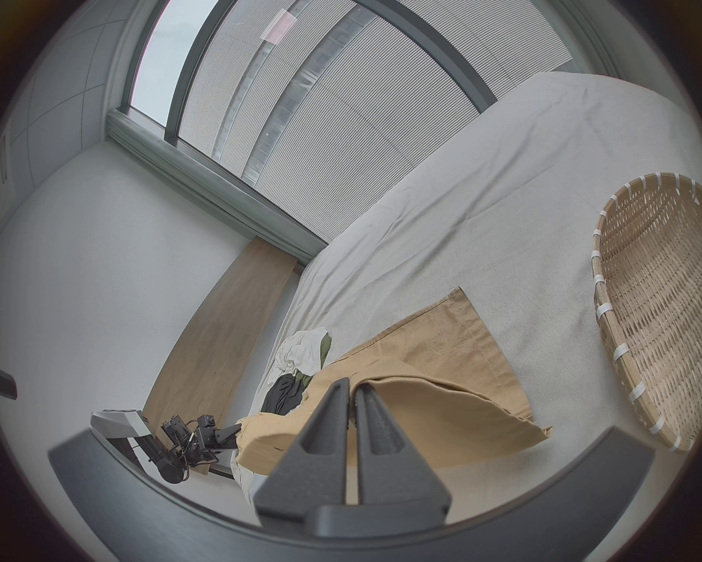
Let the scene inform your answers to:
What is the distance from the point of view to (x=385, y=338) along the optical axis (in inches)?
15.10

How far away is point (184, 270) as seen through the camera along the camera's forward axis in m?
0.973

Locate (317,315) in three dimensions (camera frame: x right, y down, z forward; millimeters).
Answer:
(-135, 137, 752)

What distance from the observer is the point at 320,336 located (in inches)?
23.26

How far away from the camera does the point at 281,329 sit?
1047 mm

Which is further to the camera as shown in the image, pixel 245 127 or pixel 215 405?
pixel 245 127

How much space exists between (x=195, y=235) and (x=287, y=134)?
943 mm

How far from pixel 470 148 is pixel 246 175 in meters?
1.394

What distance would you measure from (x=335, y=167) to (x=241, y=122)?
71.6 cm

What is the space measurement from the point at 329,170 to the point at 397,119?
1.649ft

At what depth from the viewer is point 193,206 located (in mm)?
1179

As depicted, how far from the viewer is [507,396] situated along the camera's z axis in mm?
157

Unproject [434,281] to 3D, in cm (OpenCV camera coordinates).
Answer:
(16.8, 0.0, 36.1)

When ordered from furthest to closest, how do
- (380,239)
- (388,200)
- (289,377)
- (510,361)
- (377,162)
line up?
(377,162) → (388,200) → (380,239) → (289,377) → (510,361)

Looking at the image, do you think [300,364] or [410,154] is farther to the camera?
[410,154]

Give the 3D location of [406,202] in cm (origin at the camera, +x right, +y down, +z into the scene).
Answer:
(21.5, -30.7, 68.7)

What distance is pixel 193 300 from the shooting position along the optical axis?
3.091 feet

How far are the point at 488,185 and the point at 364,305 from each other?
441 mm

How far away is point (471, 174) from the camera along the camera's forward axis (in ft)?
1.426

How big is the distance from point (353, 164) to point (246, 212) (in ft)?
2.611

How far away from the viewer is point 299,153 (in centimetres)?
102.9

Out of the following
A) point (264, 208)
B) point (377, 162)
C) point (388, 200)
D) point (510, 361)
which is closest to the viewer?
point (510, 361)

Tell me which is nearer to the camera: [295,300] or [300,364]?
[300,364]
